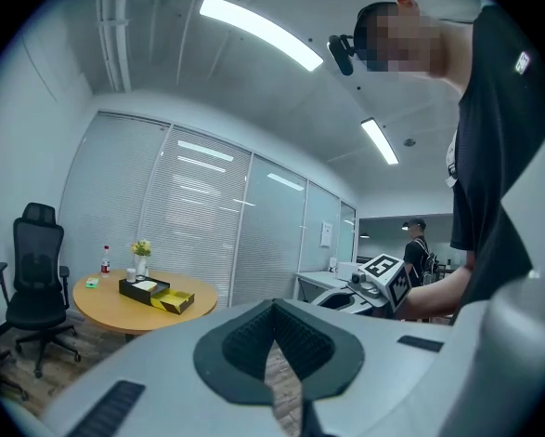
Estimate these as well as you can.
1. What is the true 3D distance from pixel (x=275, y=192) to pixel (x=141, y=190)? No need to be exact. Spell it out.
One hundred seventy-one centimetres
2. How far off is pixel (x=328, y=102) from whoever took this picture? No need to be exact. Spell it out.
One hundred ninety-one centimetres
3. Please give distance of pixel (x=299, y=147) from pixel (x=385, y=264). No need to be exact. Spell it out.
Two hundred seventy-one centimetres
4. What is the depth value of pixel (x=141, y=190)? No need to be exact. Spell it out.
One hundred fifteen centimetres
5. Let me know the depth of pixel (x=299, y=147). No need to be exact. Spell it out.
Two hundred forty-nine centimetres
